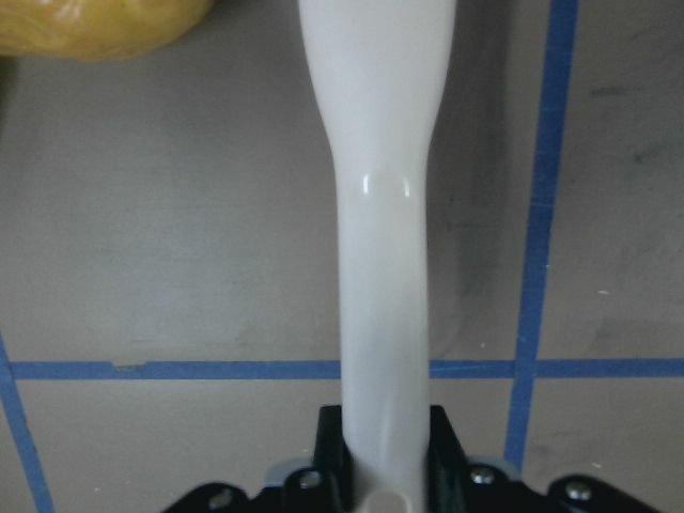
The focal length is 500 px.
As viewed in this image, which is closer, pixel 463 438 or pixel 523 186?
pixel 523 186

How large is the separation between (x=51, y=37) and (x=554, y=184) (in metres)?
0.178

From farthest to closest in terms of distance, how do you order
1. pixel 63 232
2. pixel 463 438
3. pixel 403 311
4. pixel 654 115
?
pixel 463 438 > pixel 63 232 > pixel 654 115 > pixel 403 311

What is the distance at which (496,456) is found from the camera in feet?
0.798

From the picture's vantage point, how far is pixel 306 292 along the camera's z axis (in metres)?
0.213

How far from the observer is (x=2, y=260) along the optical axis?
0.212m

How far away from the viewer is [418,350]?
12.9 centimetres

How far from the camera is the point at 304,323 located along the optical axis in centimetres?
21.9

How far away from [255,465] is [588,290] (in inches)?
7.00

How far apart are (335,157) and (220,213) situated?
0.272ft

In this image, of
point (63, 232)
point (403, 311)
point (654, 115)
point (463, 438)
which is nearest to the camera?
point (403, 311)

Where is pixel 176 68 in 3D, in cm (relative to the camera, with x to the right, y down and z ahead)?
(-6.1, -6.9, 18.2)

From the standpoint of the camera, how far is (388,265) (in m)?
0.126

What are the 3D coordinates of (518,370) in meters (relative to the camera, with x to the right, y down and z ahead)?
(0.079, 0.051, 0.225)

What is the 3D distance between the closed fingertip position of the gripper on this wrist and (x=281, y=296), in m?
0.078

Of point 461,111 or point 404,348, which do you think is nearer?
point 404,348

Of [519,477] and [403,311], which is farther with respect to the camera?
[519,477]

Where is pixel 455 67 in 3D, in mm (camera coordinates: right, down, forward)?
(41, -69, 179)

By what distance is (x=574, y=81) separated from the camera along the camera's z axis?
17.9cm

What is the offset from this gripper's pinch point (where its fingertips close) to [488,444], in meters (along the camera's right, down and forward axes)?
(0.058, 0.033, 0.080)

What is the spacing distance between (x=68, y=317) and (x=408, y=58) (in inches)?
7.35

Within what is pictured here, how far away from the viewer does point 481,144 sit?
18.9cm

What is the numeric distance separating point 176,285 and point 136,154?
57 millimetres

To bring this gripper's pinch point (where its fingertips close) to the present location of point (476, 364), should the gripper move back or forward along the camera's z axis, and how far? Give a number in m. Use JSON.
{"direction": "forward", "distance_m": 0.064}

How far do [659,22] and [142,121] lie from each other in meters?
0.190

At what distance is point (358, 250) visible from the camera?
0.128 m

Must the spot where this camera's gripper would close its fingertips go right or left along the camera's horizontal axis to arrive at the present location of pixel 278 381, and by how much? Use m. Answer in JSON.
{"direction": "left", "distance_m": 0.043}
